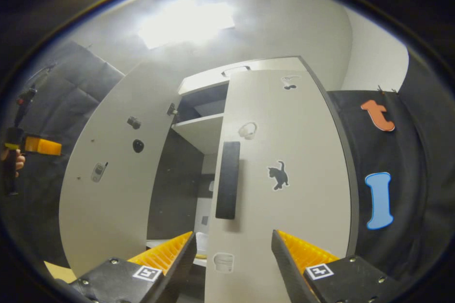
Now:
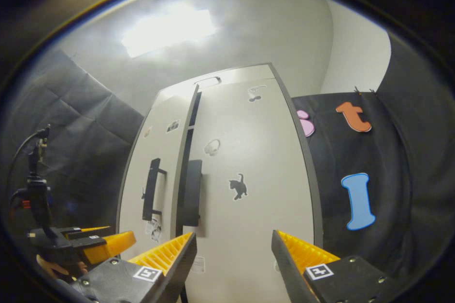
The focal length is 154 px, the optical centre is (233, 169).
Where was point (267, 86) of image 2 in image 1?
[300, 77]
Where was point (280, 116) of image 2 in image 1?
[316, 105]
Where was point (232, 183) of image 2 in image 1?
[272, 170]
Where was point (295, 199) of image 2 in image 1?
[335, 190]
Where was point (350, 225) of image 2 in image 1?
[370, 224]
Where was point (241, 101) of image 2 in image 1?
[276, 88]
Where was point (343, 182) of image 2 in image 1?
[366, 180]
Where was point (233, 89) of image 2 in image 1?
[266, 76]
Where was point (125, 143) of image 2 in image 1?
hidden
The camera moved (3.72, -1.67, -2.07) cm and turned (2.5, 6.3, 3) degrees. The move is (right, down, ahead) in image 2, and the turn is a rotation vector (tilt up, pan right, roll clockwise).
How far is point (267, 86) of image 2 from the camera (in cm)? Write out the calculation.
In image 1: (300, 77)
Lens distortion: too large to triangulate
Depth ≈ 38.7 cm
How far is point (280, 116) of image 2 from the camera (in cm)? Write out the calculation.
In image 1: (316, 105)
Lens distortion: too large to triangulate
Depth ≈ 32.3 cm
